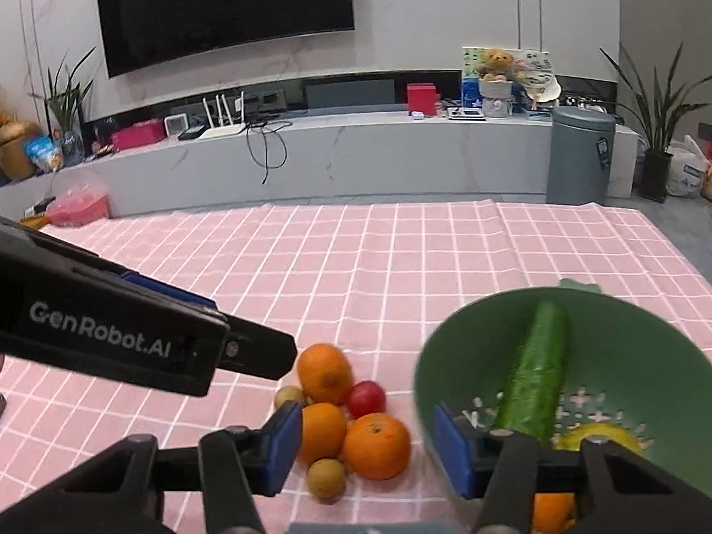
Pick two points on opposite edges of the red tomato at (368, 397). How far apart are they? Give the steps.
Physical size ~ 2.9 cm
Endpoints: (346, 403), (385, 393)
Size in the image = sqrt((385 - 346)**2 + (403 - 393)**2) = 40 px
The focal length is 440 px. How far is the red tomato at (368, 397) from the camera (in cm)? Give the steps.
Depth = focal length * physical size / size in the image = 440 * 2.9 / 40 = 31.9 cm
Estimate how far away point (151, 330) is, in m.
0.094
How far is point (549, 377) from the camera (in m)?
0.256
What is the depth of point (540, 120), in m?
1.608
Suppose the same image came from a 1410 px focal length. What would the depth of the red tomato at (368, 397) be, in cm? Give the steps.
Depth = focal length * physical size / size in the image = 1410 * 2.9 / 40 = 102.2 cm
